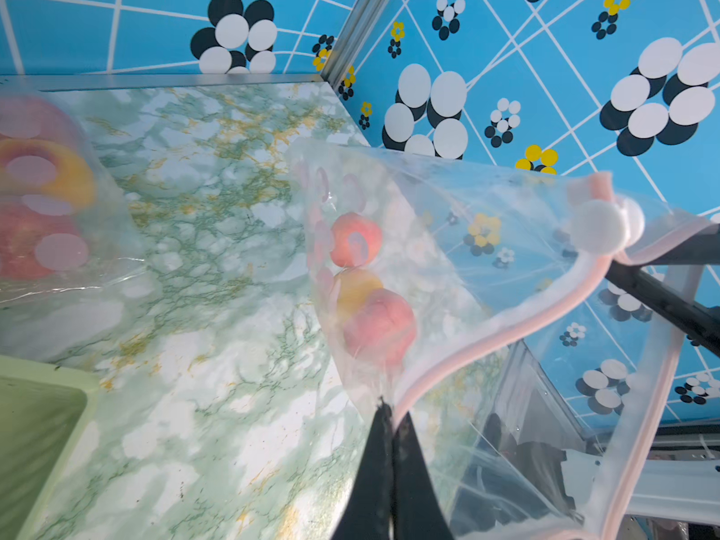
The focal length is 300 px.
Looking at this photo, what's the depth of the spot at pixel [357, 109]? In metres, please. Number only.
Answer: 0.736
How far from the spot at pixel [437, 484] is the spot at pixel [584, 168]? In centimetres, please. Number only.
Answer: 53.5
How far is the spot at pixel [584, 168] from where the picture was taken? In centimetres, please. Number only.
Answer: 49.1
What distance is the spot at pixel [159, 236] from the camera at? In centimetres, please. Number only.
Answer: 37.8
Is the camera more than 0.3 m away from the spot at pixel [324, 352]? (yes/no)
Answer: yes
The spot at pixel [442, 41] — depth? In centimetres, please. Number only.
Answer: 55.0
